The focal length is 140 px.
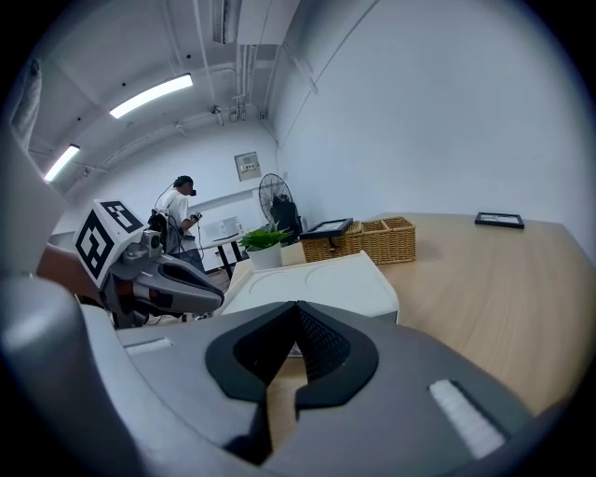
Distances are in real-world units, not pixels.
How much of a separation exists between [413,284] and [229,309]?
33.1 centimetres

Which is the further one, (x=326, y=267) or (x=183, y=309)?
(x=326, y=267)

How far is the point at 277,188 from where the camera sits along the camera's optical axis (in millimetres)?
2526

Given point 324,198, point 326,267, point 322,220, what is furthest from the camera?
point 322,220

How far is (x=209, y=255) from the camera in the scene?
2.664 m

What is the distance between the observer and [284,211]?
2.245 metres

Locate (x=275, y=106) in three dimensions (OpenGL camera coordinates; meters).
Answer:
(-0.432, 2.333, -2.029)

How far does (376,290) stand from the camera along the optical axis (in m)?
0.152

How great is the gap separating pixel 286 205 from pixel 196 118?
2.437 m

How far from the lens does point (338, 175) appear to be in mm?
1276

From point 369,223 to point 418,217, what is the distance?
43.7 cm

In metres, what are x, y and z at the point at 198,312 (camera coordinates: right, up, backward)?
(-0.117, -0.091, -0.131)

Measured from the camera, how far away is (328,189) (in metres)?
1.523

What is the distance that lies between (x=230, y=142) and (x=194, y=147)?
0.756m

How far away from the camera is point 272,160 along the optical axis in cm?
272.1

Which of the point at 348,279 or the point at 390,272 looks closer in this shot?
the point at 348,279

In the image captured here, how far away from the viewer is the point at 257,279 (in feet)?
0.879
